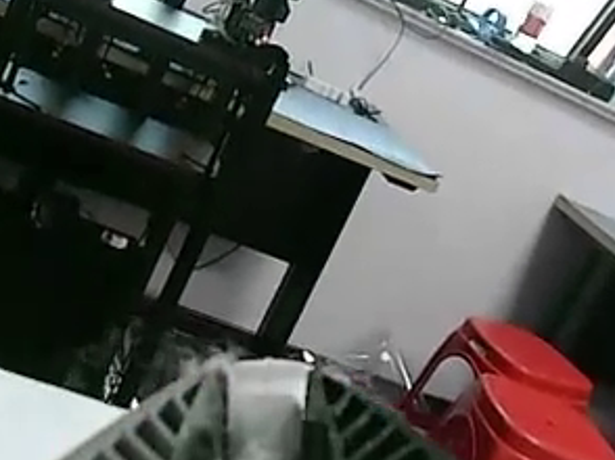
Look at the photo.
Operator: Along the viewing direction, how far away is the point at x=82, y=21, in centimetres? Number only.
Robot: 117.4
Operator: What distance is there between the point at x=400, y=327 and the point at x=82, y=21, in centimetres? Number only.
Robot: 130.2
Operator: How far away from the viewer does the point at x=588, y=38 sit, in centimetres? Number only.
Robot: 219.0
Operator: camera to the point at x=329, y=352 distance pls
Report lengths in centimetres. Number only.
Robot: 227.3
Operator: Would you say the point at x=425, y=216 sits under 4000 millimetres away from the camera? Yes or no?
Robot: Yes.
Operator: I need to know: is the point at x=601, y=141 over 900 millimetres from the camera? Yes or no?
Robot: Yes.
